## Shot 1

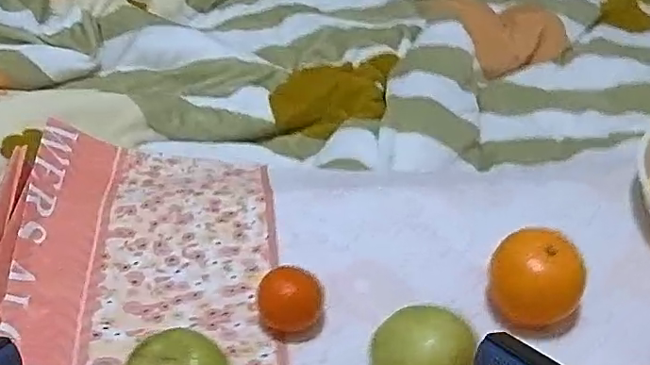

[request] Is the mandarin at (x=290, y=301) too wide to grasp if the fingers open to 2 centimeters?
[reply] yep
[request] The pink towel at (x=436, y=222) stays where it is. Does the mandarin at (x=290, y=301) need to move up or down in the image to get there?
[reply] up
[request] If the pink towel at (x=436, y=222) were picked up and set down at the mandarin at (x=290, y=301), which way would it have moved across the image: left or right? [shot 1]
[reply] left
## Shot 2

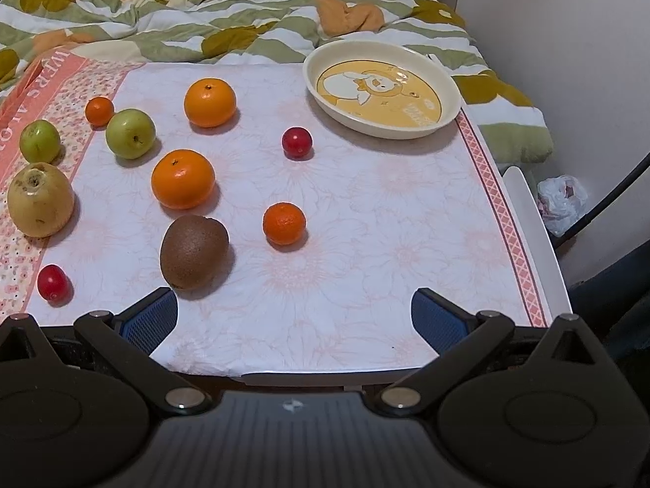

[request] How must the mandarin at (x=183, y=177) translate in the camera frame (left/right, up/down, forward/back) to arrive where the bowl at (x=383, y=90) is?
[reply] 21.3 centimeters to the right, then 12.4 centimeters up, then 14.5 centimeters forward
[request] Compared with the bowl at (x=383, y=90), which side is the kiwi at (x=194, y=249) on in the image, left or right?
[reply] left
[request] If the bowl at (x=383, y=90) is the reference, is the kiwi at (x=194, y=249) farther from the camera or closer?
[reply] closer
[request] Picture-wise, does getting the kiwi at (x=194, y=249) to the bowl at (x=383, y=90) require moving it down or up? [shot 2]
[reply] up
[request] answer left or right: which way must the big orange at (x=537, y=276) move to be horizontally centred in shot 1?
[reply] left
